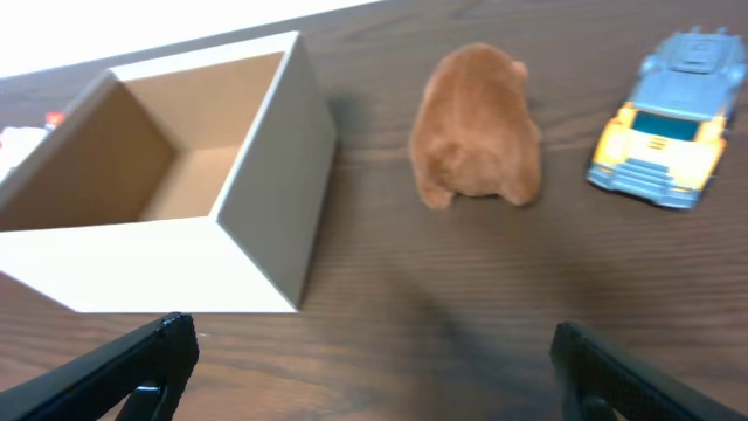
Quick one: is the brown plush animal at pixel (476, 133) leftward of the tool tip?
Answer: No
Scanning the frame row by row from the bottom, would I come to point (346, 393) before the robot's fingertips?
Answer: Yes.
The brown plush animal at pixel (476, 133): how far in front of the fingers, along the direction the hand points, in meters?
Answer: Along the gripper's pointing direction, the brown plush animal at pixel (476, 133) lies ahead of the fingertips by 0.152 meters.
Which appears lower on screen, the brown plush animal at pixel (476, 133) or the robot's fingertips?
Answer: In the image, the robot's fingertips appear lower than the brown plush animal at pixel (476, 133).
